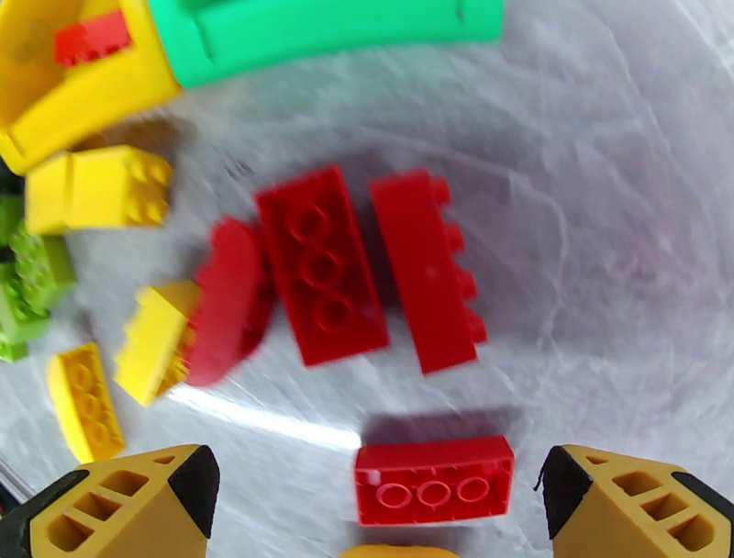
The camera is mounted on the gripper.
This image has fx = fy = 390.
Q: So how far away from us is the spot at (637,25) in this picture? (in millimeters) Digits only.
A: 132
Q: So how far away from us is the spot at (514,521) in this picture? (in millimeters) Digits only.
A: 160
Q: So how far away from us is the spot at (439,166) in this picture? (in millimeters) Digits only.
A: 146
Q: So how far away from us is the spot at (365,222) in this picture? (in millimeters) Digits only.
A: 150
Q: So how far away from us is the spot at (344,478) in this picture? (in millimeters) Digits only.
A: 162
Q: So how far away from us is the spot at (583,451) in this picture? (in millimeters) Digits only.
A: 81
